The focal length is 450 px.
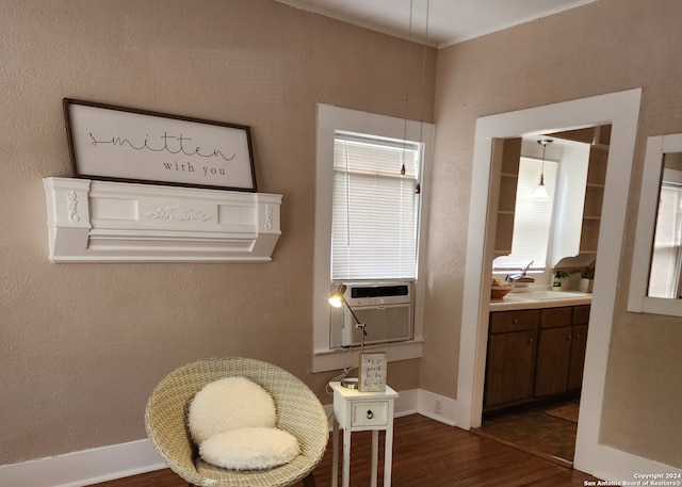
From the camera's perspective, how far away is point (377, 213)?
319 cm

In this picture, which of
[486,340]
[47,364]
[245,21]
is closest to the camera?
[47,364]

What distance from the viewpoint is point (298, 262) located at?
2.86 metres

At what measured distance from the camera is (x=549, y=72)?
2.70 meters

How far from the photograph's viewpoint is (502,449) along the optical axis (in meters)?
2.87

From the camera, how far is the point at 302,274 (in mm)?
2873

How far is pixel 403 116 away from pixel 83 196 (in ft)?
6.83

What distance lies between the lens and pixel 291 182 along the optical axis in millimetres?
2779

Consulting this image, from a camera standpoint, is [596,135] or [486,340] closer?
[486,340]

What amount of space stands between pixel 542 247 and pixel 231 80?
3.36 m

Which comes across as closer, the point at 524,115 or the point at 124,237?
the point at 124,237

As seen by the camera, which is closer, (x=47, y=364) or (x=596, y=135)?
(x=47, y=364)

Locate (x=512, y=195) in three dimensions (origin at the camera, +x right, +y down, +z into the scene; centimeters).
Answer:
(130, -36, 344)

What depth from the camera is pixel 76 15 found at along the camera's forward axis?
6.95 ft

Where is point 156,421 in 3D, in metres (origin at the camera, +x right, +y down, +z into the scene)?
(-0.75, 0.72, 1.83)

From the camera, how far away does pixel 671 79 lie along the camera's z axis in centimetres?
224

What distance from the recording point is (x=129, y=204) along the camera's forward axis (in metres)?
2.20

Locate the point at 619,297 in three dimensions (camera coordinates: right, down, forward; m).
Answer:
(1.49, 0.29, 2.43)

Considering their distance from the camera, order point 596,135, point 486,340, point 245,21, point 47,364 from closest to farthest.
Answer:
point 47,364 < point 245,21 < point 486,340 < point 596,135

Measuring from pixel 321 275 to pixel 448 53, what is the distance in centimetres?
182

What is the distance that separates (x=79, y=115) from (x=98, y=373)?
1267 millimetres

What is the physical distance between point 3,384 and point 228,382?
1.03 meters

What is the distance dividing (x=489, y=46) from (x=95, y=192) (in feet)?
8.29
